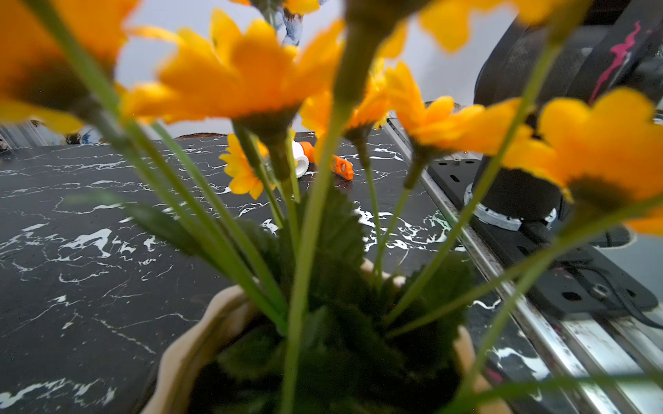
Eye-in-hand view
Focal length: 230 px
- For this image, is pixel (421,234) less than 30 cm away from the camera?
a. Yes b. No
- a. Yes
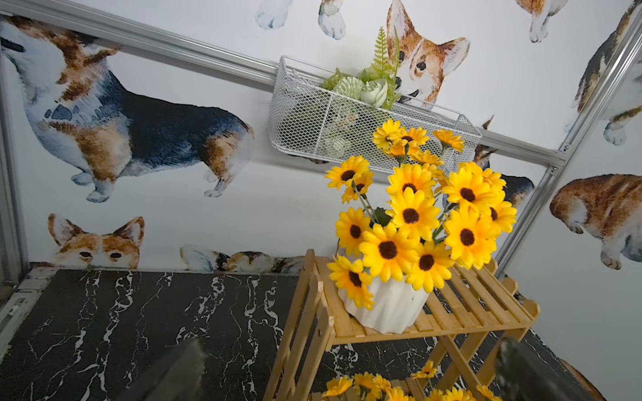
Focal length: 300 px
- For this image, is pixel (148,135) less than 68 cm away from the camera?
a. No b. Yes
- b. Yes
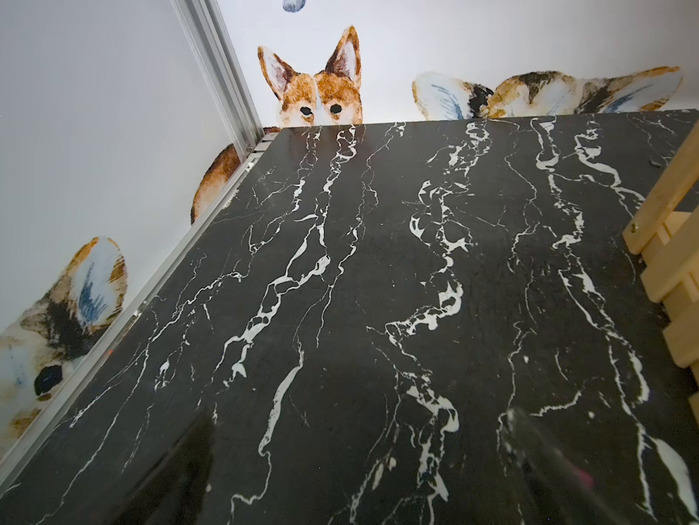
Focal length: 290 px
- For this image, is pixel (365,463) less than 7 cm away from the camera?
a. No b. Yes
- a. No
